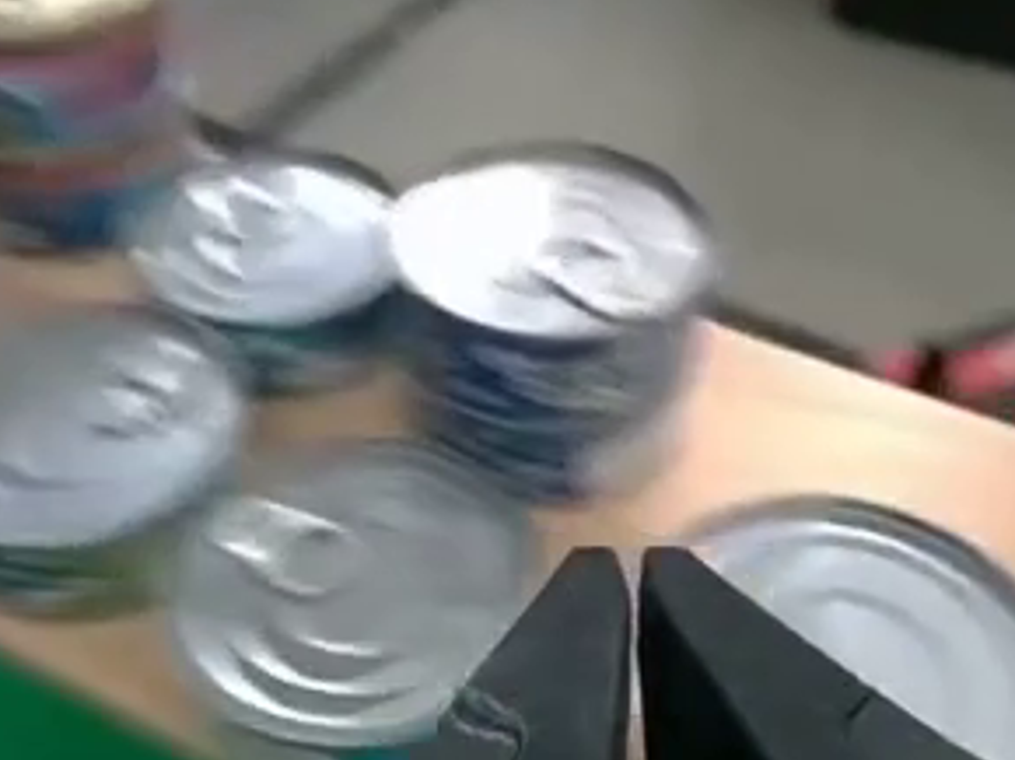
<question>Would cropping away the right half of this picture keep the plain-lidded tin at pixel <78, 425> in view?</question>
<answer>Yes</answer>
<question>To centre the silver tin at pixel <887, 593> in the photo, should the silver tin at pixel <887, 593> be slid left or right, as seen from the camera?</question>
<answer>Left</answer>
